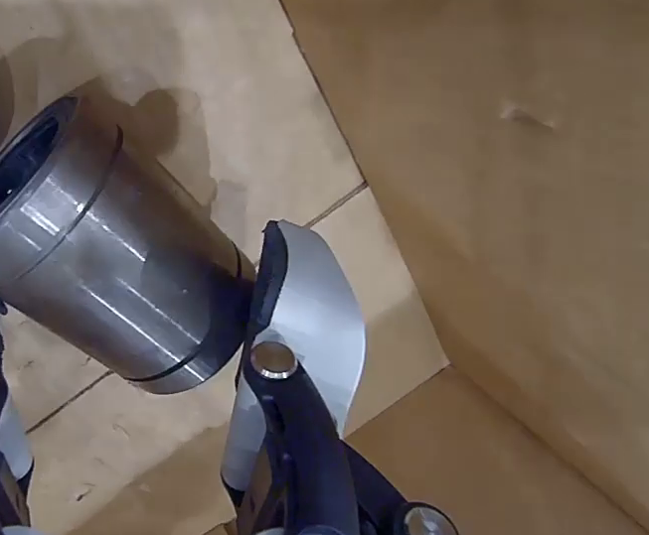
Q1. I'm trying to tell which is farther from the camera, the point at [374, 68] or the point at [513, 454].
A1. the point at [513, 454]

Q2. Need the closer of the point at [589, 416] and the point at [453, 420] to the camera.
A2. the point at [589, 416]

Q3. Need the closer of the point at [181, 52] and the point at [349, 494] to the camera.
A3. the point at [349, 494]

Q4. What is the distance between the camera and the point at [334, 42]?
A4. 4.9 inches

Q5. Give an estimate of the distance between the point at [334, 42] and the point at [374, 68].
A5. 0.6 inches

